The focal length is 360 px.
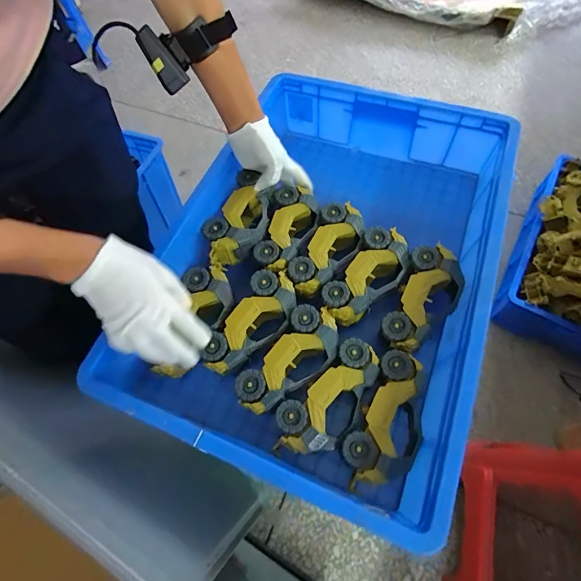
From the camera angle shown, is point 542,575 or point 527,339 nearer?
point 542,575

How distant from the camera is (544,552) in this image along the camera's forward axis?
2.484 feet

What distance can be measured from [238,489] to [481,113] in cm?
67.2

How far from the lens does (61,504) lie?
0.336 meters

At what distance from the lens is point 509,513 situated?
0.826m

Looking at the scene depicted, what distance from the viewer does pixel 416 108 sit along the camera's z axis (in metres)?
0.564

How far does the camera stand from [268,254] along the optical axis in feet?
1.699

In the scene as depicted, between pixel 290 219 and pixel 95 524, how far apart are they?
0.431 meters

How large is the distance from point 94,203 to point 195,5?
0.253m

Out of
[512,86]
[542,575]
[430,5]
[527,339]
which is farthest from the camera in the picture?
[430,5]

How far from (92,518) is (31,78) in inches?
18.18

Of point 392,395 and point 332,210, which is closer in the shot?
point 392,395

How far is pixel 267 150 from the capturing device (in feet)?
1.597

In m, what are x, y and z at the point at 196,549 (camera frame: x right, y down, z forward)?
(-0.097, 0.266, 0.367)

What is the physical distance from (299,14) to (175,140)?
1036 mm

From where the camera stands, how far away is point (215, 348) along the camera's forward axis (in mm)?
464

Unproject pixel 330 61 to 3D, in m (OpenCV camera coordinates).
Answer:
(0.188, -1.068, 1.669)

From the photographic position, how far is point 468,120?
0.557 m

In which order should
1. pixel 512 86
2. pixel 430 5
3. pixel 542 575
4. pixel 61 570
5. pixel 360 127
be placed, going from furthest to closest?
pixel 430 5 > pixel 512 86 > pixel 542 575 > pixel 360 127 > pixel 61 570

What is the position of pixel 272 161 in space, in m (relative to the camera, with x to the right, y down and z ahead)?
(-0.025, -0.178, 0.492)

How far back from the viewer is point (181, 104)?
149.8 centimetres

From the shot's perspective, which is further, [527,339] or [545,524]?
[527,339]

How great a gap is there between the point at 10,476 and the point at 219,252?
340 millimetres
